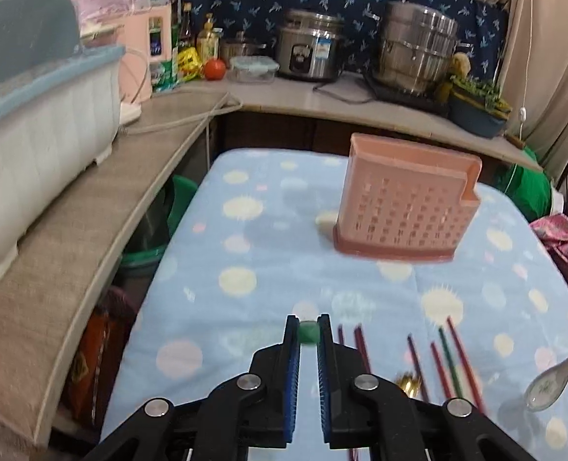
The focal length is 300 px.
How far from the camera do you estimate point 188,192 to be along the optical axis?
0.79m

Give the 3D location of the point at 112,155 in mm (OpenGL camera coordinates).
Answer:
(-290, 128, -437)

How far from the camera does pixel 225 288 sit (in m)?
0.34

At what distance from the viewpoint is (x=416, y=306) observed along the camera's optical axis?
13.12 inches

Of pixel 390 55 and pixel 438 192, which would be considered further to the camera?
pixel 390 55

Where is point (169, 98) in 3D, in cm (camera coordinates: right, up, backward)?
(-29.4, 33.6, -67.4)

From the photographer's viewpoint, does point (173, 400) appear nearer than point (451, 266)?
Yes

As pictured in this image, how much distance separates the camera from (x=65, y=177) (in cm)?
32.6

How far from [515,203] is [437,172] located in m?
0.97

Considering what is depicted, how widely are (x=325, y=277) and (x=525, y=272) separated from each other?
356 millimetres

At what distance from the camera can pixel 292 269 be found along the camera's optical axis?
0.37 meters

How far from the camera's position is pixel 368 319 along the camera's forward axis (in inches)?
12.56

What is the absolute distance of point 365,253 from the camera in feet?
1.29

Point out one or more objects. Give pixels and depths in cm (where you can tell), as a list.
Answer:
- rice cooker (312, 50): 88.0 cm
- white tub (8, 172)
- wooden counter (77, 241): 28.7 cm
- green chopstick (308, 334)
- spoon (552, 377)

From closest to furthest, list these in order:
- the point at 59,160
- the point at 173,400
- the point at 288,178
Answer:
the point at 173,400 → the point at 59,160 → the point at 288,178

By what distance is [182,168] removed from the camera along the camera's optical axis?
32.45 inches

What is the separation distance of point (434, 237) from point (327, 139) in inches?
23.32

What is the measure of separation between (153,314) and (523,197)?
4.128ft
